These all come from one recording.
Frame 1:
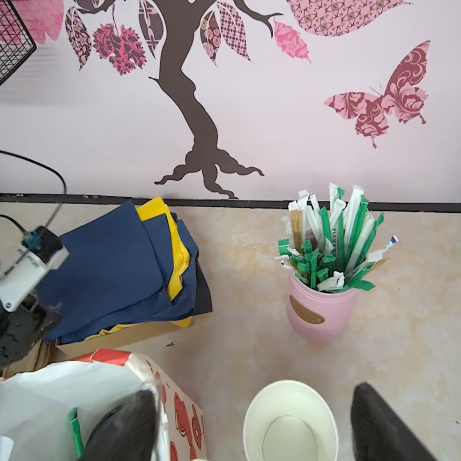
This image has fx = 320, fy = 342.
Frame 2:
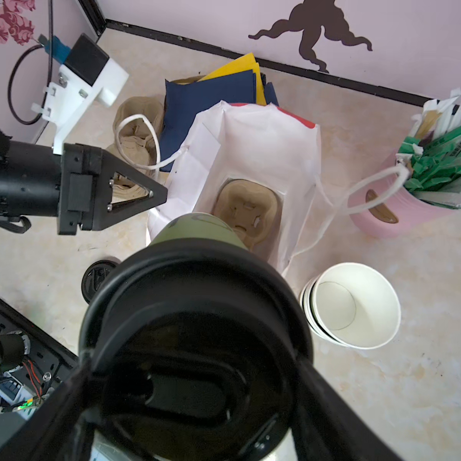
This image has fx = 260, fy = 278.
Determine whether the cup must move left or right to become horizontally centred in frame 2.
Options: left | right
left
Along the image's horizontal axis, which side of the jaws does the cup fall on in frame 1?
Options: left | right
right
